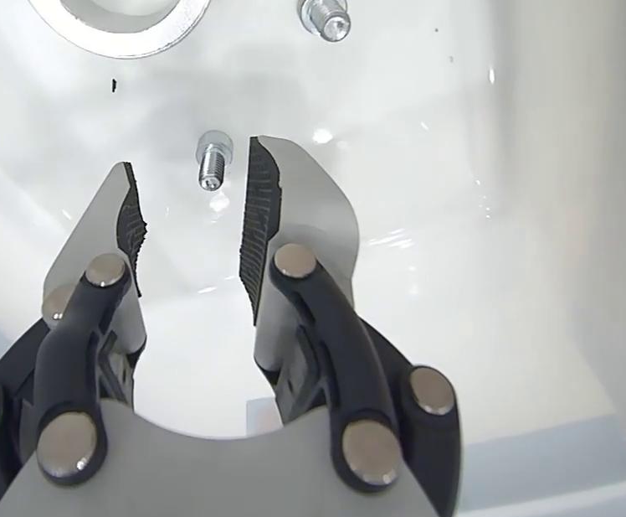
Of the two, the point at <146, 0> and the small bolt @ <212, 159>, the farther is the small bolt @ <212, 159>.
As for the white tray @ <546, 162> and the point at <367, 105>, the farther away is the white tray @ <546, 162>.
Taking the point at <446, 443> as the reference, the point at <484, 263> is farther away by 125 millimeters.
